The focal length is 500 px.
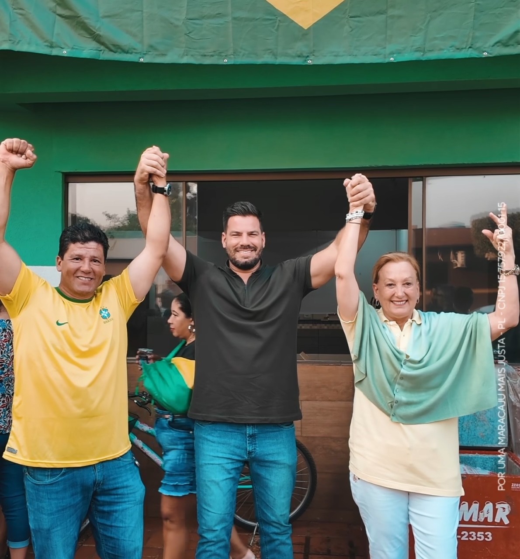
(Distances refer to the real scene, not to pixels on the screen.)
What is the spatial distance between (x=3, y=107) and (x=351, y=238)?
9.85 ft

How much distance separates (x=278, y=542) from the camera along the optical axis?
2291 millimetres

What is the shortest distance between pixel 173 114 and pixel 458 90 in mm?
2025

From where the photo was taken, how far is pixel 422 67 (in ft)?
10.6

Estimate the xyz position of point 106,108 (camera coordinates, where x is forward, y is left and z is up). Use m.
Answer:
(3.75, 1.15, 1.29)

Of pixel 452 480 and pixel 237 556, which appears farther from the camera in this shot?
pixel 237 556

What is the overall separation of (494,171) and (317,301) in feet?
14.6

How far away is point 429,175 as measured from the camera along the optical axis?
3703 mm

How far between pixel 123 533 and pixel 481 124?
11.0 feet

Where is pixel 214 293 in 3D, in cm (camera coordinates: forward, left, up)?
(235, 21, -7)

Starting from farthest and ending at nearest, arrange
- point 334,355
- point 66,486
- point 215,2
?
point 334,355 → point 215,2 → point 66,486

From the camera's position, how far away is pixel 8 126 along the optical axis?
3.82 m

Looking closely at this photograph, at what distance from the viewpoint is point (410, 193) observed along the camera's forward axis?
12.3ft

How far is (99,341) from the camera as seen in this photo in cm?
208

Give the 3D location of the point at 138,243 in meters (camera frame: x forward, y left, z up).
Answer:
(4.05, 0.99, 0.29)

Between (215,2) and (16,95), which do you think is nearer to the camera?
(215,2)

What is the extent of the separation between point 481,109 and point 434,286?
1301 millimetres

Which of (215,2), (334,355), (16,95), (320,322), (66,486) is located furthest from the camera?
(320,322)

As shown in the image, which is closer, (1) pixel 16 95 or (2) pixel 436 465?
(2) pixel 436 465

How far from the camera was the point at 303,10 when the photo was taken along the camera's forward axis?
289cm

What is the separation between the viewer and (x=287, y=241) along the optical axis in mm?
7965

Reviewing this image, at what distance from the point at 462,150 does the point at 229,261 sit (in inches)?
82.4

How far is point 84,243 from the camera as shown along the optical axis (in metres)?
2.17
